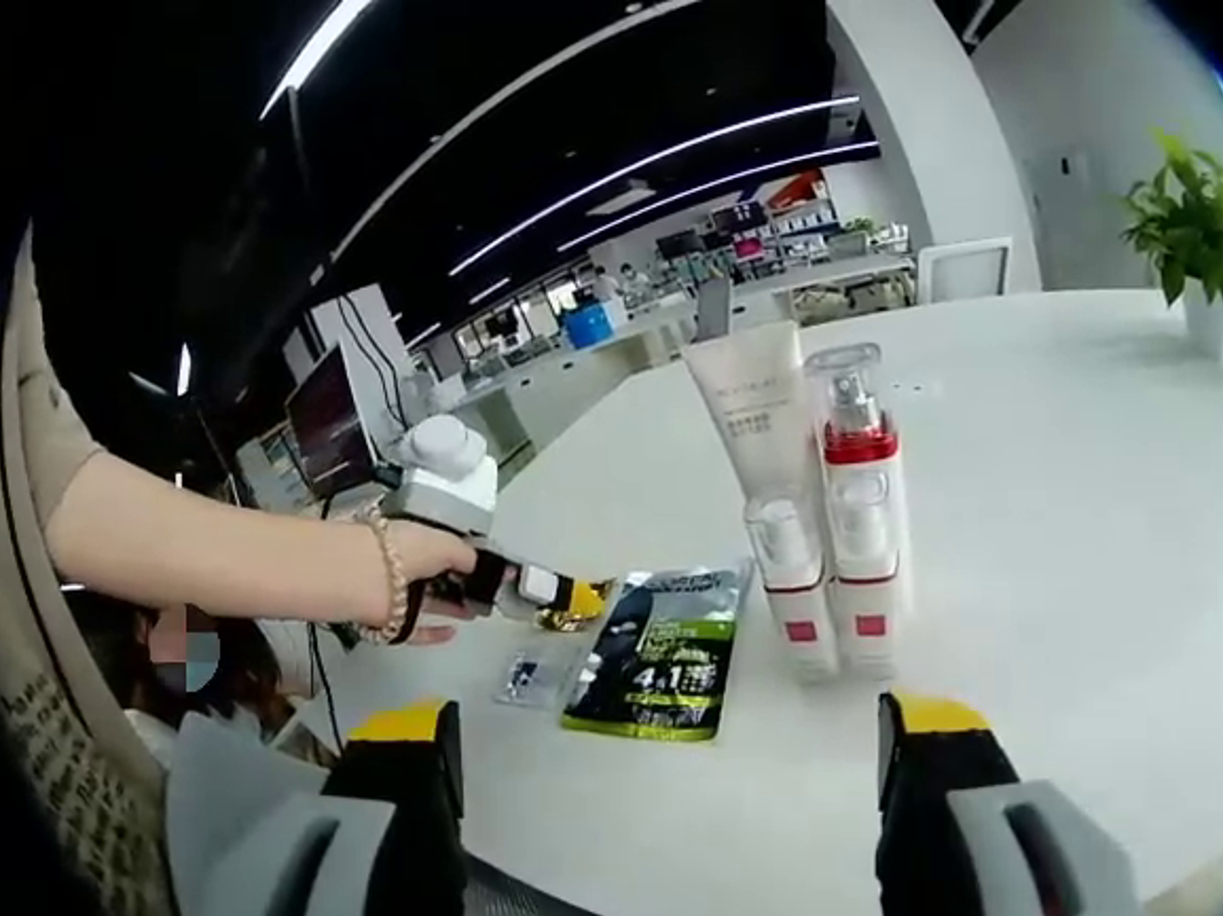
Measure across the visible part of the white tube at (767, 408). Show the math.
Physical size: about 4.8 cm
Endpoints: (714, 418), (806, 402)
Size in pixels = sqrt((806 - 714)^2 + (418 - 402)^2) = 93 px
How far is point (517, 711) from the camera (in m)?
0.30
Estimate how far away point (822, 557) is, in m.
0.19
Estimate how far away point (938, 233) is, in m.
1.79
